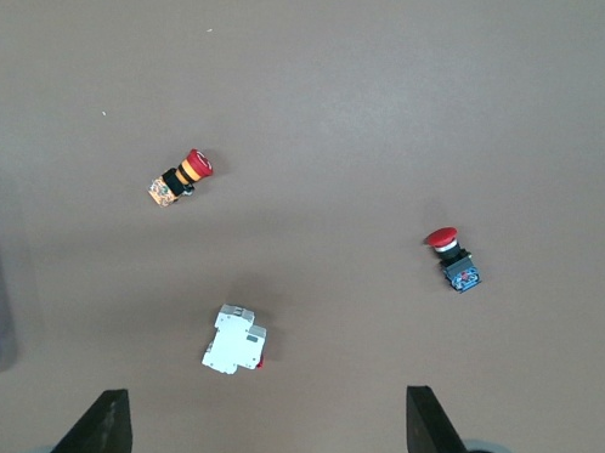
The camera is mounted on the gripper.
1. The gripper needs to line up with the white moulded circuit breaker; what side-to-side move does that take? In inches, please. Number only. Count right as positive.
-2.4
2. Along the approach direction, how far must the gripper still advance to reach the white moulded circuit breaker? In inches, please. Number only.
16.2
